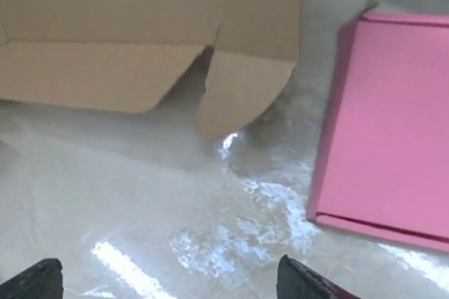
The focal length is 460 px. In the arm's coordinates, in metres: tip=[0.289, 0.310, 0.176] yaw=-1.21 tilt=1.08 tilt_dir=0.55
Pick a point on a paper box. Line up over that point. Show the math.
Paper box: at (86, 17)
Spot straight below the gripper: (250, 280)
Gap right in the picture ≈ -0.091 m
Gap up in the picture ≈ 0.169 m
Picture right, in the arm's axes = (cos(yaw), sin(yaw)) = (cos(-1.21), sin(-1.21)) = (0.353, -0.936)
Picture up, in the arm's axes = (-sin(yaw), cos(yaw)) = (0.936, 0.353)
Move = gap right · picture right + gap up · picture up = -0.091 · (0.353, -0.936) + 0.169 · (0.936, 0.353) = (0.126, 0.145) m
Target = tip + move = (0.289, 0.310) + (0.126, 0.145) = (0.415, 0.455) m
Length of the move = √(0.126² + 0.145²) = 0.192 m
Lined up before moving (within 0.02 m)? 0.192 ≥ 0.02, so no
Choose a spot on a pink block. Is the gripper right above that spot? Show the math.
Pink block: at (419, 84)
Spot straight below the gripper: (250, 280)
Gap right in the picture ≈ 0.104 m
Gap up in the picture ≈ 0.107 m
Picture right, in the arm's axes = (cos(yaw), sin(yaw)) = (cos(-1.21), sin(-1.21)) = (0.353, -0.936)
Picture up, in the arm's axes = (-sin(yaw), cos(yaw)) = (0.936, 0.353)
Move = gap right · picture right + gap up · picture up = 0.104 · (0.353, -0.936) + 0.107 · (0.936, 0.353) = (0.137, -0.060) m
Target = tip + move = (0.289, 0.310) + (0.137, -0.060) = (0.426, 0.250) m
Length of the move = √(0.137² + (-0.060)²) = 0.150 m
Lined up (within 0.02 m)? 0.150 ≥ 0.02, so no
